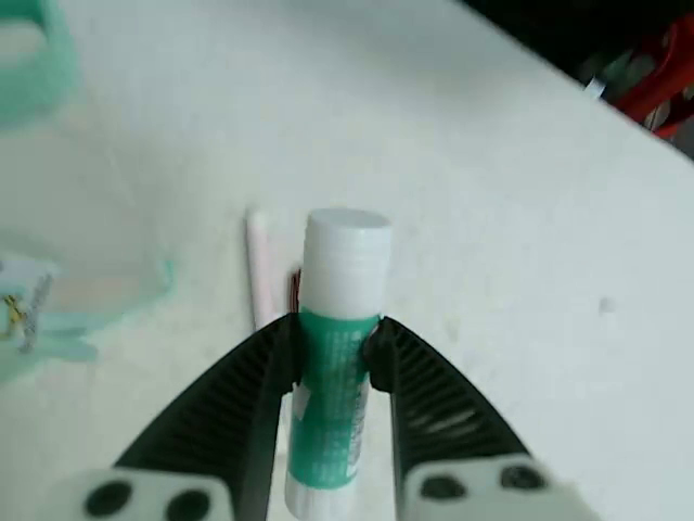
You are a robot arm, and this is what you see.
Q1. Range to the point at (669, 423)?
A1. About 36.9 centimeters.

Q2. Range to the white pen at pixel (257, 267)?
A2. About 30.9 centimeters.

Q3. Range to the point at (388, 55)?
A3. About 36.9 centimeters.

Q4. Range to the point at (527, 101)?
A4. About 39.3 centimeters.

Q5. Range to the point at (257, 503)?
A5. About 8.6 centimeters.

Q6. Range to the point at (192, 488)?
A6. About 7.3 centimeters.

